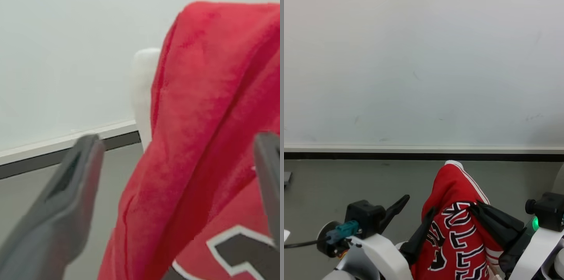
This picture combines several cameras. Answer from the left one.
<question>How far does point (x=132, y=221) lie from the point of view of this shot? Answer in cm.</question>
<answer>14.7 cm</answer>
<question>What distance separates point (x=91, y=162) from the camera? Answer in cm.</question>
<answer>9.9 cm</answer>
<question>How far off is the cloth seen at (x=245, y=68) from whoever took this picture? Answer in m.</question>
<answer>0.118 m</answer>
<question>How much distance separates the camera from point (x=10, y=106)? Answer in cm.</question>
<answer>71.6 cm</answer>
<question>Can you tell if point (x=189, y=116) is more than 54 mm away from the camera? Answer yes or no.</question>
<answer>yes</answer>
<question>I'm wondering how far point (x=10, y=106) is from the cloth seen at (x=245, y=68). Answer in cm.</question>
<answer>65.9 cm</answer>
